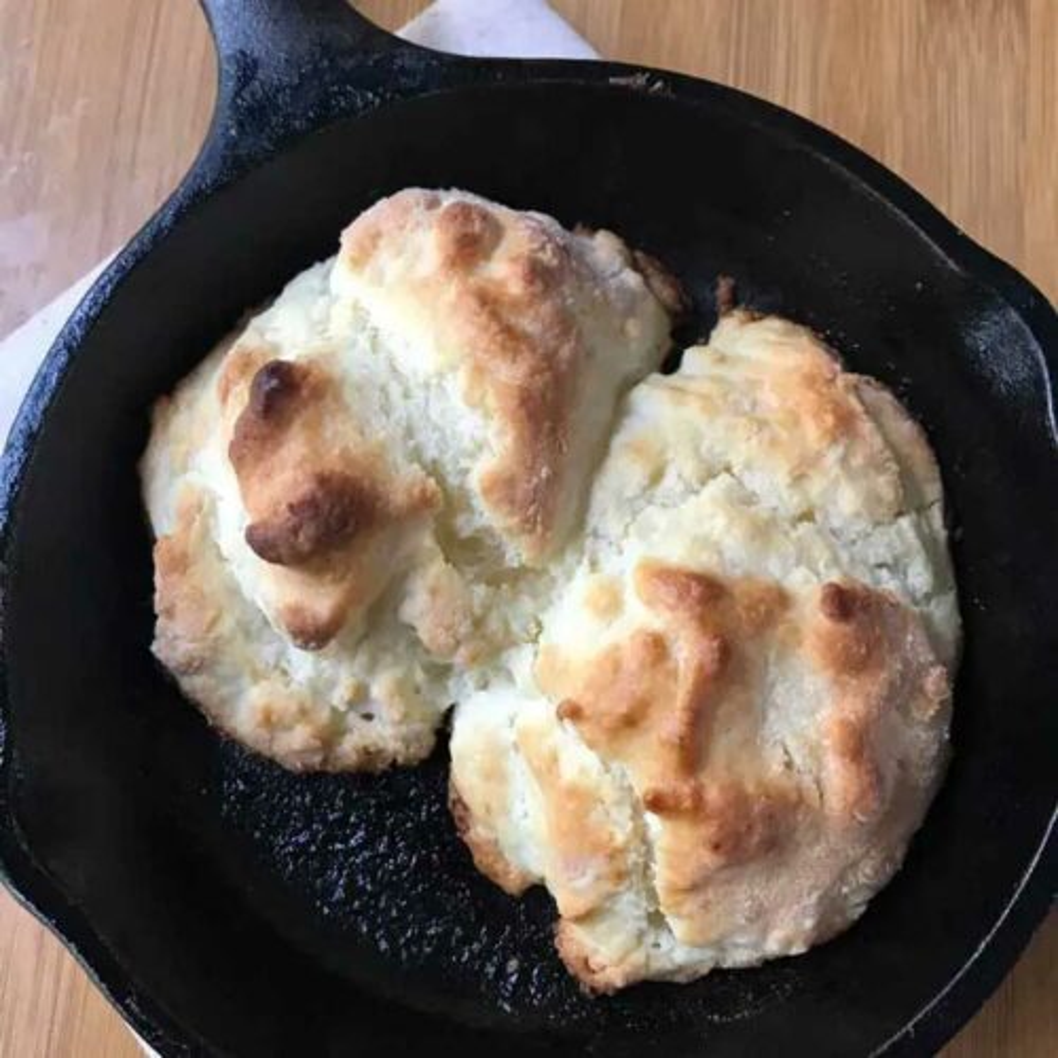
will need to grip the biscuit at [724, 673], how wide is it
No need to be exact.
0.07 m
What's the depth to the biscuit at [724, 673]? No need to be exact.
0.39 m
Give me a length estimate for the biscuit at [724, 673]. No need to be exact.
0.11 m
